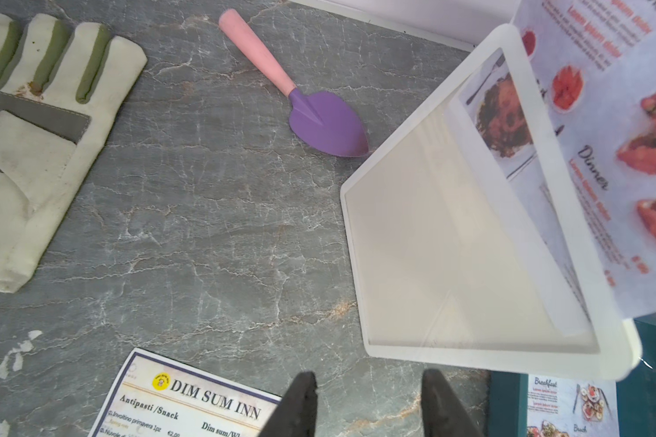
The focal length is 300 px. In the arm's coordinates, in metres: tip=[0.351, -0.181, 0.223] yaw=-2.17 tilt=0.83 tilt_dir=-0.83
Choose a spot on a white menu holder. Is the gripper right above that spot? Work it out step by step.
White menu holder: pixel (451, 299)
Spot straight below the gripper: (311, 349)
Gap right in the image ~ 0.080 m
Gap up in the image ~ 0.034 m
Image right, in the arm's axes = (cos(yaw), sin(yaw)) = (cos(-2.17), sin(-2.17)) = (-0.564, -0.826)
Image up, in the arm's axes = (-sin(yaw), cos(yaw)) = (0.826, -0.564)
Move = gap right * image right + gap up * image up = 0.080 * (-0.564, -0.826) + 0.034 * (0.826, -0.564) = (-0.017, -0.085) m
Goal = tip + move = (0.351, -0.181) + (-0.017, -0.085) = (0.334, -0.266) m
Length of the move = sqrt((-0.017)**2 + (-0.085)**2) = 0.087 m
Lined up (within 0.02 m)? 0.087 >= 0.02, so no
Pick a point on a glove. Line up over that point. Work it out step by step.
Glove: pixel (38, 87)
Spot straight below the gripper: (311, 349)
Gap right in the image ~ -0.278 m
Gap up in the image ~ 0.229 m
Image right, in the arm's axes = (cos(yaw), sin(yaw)) = (cos(-2.17), sin(-2.17)) = (-0.564, -0.826)
Image up, in the arm's axes = (-sin(yaw), cos(yaw)) = (0.826, -0.564)
Move = gap right * image right + gap up * image up = -0.278 * (-0.564, -0.826) + 0.229 * (0.826, -0.564) = (0.346, 0.100) m
Goal = tip + move = (0.351, -0.181) + (0.346, 0.100) = (0.697, -0.081) m
Length of the move = sqrt(0.346**2 + 0.100**2) = 0.360 m
Lined up before the move (within 0.02 m)? 0.360 >= 0.02, so no
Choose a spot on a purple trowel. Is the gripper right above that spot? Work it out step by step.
Purple trowel: pixel (325, 123)
Spot straight below the gripper: (311, 349)
Gap right in the image ~ 0.003 m
Gap up in the image ~ 0.232 m
Image right, in the arm's axes = (cos(yaw), sin(yaw)) = (cos(-2.17), sin(-2.17)) = (-0.564, -0.826)
Image up, in the arm's axes = (-sin(yaw), cos(yaw)) = (0.826, -0.564)
Move = gap right * image right + gap up * image up = 0.003 * (-0.564, -0.826) + 0.232 * (0.826, -0.564) = (0.190, -0.133) m
Goal = tip + move = (0.351, -0.181) + (0.190, -0.133) = (0.541, -0.314) m
Length of the move = sqrt(0.190**2 + (-0.133)**2) = 0.232 m
Lined up (within 0.02 m)? 0.232 >= 0.02, so no
